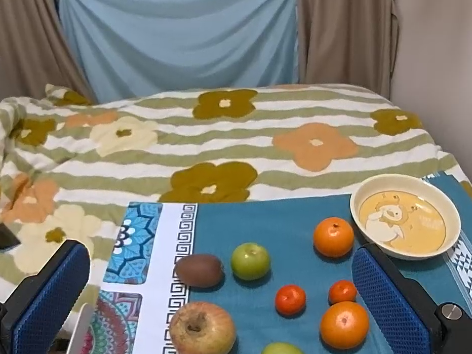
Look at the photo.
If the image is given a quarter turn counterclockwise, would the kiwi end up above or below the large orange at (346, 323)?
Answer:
below
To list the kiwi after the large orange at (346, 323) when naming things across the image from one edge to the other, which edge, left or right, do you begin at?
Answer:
right
